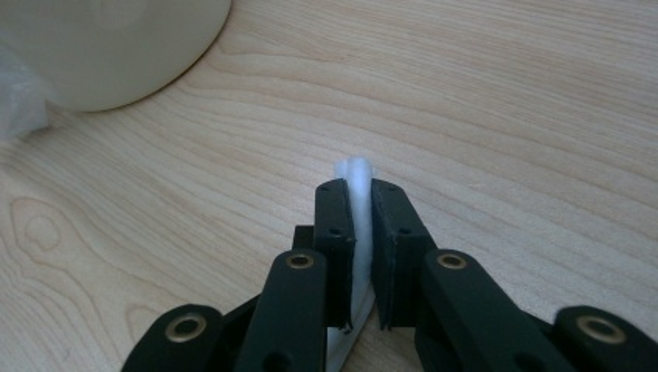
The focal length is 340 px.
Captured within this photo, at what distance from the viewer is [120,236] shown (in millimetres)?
145

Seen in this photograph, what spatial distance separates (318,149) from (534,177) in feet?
0.258

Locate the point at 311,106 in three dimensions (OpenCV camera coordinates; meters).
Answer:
(-0.008, -0.035, 0.149)

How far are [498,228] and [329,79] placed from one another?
9.3cm

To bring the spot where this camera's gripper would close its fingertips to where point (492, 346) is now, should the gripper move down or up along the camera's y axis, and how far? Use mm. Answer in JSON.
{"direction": "down", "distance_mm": 17}

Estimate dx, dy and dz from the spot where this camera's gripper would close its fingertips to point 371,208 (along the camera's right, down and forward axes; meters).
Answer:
(0.003, 0.000, -0.018)

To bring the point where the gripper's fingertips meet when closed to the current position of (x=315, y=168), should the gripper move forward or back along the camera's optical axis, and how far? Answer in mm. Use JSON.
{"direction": "forward", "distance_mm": 23}

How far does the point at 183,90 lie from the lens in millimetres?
173

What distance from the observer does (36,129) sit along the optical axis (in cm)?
18.1

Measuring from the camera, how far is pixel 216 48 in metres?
0.181

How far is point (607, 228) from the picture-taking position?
10.2 cm

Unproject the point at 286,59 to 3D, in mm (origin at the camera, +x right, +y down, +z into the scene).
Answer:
(-21, -62, 164)

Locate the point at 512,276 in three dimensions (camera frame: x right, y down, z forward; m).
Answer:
(0.057, 0.028, 0.103)

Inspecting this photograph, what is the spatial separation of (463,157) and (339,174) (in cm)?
4.6

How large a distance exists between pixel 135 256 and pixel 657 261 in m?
0.179

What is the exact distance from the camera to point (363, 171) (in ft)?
0.346

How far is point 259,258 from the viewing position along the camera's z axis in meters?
0.125

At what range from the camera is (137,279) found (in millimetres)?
134

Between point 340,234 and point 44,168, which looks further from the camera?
point 44,168

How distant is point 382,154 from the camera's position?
0.131m

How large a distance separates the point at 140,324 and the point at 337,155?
0.323ft

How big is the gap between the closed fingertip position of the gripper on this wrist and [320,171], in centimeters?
2.8

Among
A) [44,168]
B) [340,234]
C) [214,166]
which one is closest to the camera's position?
[340,234]

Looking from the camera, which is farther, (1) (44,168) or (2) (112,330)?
(1) (44,168)

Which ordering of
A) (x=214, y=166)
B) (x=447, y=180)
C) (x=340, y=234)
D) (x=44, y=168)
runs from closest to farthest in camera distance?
(x=340, y=234)
(x=447, y=180)
(x=214, y=166)
(x=44, y=168)

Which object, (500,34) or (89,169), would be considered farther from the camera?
(89,169)

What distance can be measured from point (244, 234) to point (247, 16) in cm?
12.6
